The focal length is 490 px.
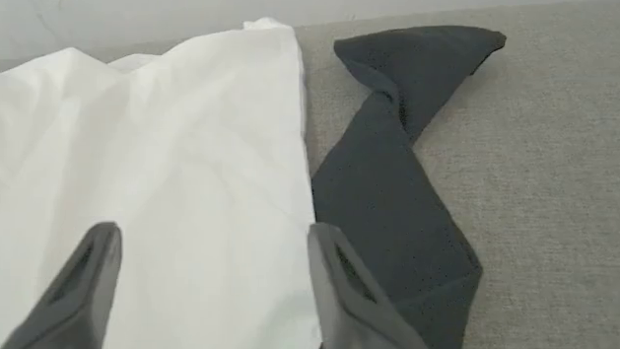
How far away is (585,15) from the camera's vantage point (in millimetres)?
403

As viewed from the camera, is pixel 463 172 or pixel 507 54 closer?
pixel 463 172

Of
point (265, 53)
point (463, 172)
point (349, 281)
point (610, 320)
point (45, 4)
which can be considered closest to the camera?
point (349, 281)

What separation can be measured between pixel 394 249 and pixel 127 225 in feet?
0.44

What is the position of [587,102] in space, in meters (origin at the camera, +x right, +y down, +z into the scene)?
(0.156, -0.041, 0.309)

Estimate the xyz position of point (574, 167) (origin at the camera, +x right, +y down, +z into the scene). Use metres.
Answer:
(0.130, -0.004, 0.270)

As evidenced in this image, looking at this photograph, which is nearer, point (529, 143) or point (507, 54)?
point (529, 143)

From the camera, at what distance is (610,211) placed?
248mm

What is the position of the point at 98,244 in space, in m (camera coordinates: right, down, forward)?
(-0.042, 0.014, 0.091)

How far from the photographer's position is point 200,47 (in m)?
0.34

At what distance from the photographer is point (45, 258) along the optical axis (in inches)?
9.22

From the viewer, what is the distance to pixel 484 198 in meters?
0.26

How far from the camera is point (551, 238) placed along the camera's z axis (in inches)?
9.37

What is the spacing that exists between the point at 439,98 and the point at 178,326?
0.19m

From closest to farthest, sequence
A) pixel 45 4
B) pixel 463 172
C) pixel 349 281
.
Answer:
pixel 349 281 → pixel 463 172 → pixel 45 4

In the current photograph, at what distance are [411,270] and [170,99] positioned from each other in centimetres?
19.8

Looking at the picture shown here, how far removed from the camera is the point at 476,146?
284 millimetres

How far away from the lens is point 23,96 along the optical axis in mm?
334

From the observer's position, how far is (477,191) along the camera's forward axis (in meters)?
0.26

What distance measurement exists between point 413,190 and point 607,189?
0.09 m

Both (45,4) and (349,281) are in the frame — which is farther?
(45,4)

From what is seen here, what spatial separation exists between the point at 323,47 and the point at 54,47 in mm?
426

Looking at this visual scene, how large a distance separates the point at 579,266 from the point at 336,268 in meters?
0.17
